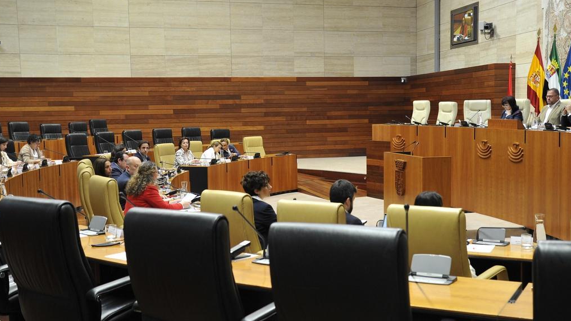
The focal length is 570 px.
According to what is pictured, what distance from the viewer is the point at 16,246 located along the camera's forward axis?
8.56ft

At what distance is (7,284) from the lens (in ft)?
9.98

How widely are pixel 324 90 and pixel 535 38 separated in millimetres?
5612

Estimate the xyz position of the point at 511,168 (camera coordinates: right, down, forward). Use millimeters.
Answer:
(2627, 88, 6676)

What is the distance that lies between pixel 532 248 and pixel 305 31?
11.8 m

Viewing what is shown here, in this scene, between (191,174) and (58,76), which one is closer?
(191,174)

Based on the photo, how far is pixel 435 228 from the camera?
303 cm

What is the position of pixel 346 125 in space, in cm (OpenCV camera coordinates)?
(163, -94, 1525)

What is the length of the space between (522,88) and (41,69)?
412 inches

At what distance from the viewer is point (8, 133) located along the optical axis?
12.8 metres

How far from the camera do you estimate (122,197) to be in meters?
5.82

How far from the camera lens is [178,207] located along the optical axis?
4742mm

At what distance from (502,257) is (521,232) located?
3.22 meters

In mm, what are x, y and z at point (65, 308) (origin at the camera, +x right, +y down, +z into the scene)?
(-995, 671, 2596)

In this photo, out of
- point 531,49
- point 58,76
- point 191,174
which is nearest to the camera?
point 191,174

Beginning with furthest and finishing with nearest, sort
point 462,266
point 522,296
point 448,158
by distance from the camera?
point 448,158 → point 462,266 → point 522,296

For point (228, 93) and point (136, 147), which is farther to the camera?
point (228, 93)

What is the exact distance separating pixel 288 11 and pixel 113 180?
10.8 meters

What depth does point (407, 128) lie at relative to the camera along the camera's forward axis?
8711 millimetres

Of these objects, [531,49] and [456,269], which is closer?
[456,269]

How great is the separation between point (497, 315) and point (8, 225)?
2.10 metres

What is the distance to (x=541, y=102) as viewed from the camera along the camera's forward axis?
1048 centimetres

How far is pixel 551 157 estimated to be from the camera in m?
6.02
